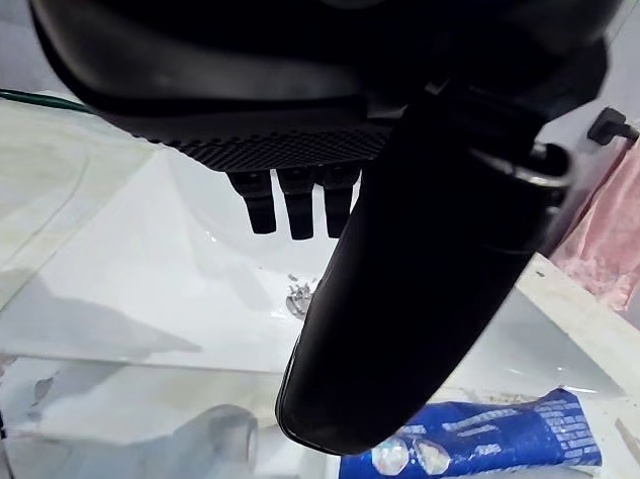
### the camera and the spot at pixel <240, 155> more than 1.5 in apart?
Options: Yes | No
Yes

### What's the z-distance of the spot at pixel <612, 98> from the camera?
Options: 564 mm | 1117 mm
564 mm

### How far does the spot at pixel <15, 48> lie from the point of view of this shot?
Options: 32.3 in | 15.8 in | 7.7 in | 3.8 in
15.8 in

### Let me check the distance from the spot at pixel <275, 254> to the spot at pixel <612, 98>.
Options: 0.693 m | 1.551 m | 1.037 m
0.693 m

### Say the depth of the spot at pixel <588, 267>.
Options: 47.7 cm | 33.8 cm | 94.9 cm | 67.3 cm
67.3 cm

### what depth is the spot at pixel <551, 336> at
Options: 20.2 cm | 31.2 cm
31.2 cm

